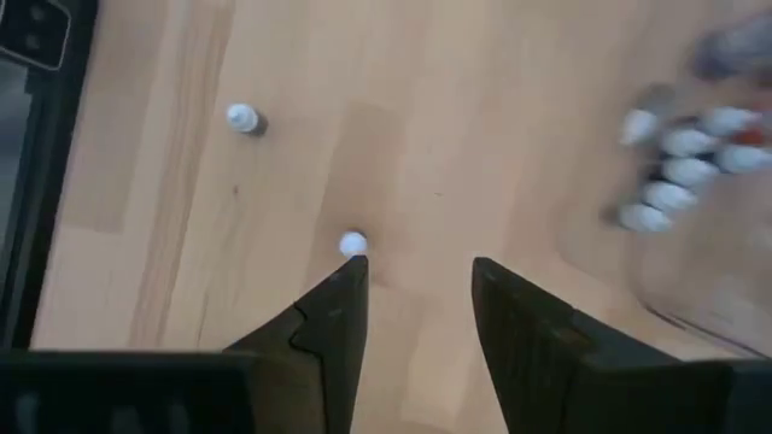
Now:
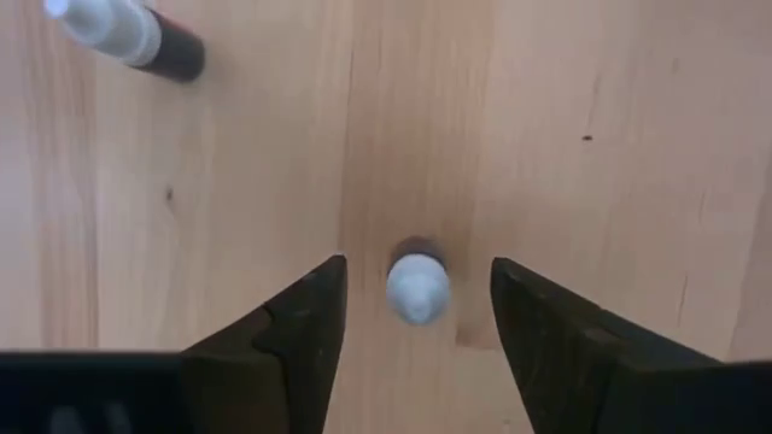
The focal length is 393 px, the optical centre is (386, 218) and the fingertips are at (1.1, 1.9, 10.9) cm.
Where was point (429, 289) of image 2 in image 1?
[359, 251]
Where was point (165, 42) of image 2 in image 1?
[258, 125]
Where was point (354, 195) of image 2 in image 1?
[328, 202]
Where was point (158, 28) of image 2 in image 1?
[257, 120]
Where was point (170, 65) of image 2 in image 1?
[254, 131]
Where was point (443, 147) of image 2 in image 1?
[373, 186]
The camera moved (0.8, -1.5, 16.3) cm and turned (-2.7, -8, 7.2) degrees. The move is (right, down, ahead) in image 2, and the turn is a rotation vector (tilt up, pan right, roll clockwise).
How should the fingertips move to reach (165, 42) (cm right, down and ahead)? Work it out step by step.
Same point in image 1: (258, 125)
Lens distortion: small
Corrected for the turn = (258, 125) rotated by (2.7, 8, -7.2) degrees = (304, 122)
Shift in x = 304 − 165 = 139 px
Pixels from centre = 304 − 386 = -82 px
Depth = (focal length × move right − pixels from centre × move ahead) ÷ shift = (393 × 0.8 − (-82) × 16.3) ÷ 139 = (314.4 − (-1336.6)) ÷ 139 = 1651 ÷ 139 = 11.9 cm
Right of the camera = (x − centre x) × depth ÷ focal length = (165 − 386) × 11.9 ÷ 393 = -6.7 cm
Down from the camera = (y − centre y) × depth ÷ focal length = (42 − 218) × 11.9 ÷ 393 = -5.3 cm
From the fingertips = (right, down, depth) − fingertips = (-6.7, -5.3, 11.9) − (1.1, 1.9, 10.9) = (-7.8, -7.2, 1.0) cm
If I closed now, would that point be between the fingertips? no
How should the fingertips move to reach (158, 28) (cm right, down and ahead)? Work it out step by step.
Same point in image 1: (257, 120)
Lens distortion: small
Corrected for the turn = (257, 120) rotated by (2.7, 8, -7.2) degrees = (302, 117)
Shift in x = 302 − 158 = 144 px
Pixels from centre = 302 − 386 = -84 px
Depth = (focal length × move right − pixels from centre × move ahead) ÷ shift = (393 × 0.8 − (-84) × 16.3) ÷ 144 = (314.4 − (-1369.2)) ÷ 144 = 1683.6 ÷ 144 = 11.7 cm
Right of the camera = (x − centre x) × depth ÷ focal length = (158 − 386) × 11.7 ÷ 393 = -6.8 cm
Down from the camera = (y − centre y) × depth ÷ focal length = (28 − 218) × 11.7 ÷ 393 = -5.7 cm
From the fingertips = (right, down, depth) − fingertips = (-6.8, -5.7, 11.7) − (1.1, 1.9, 10.9) = (-7.9, -7.6, 0.8) cm
If I closed now, would that point be between the fingertips? no
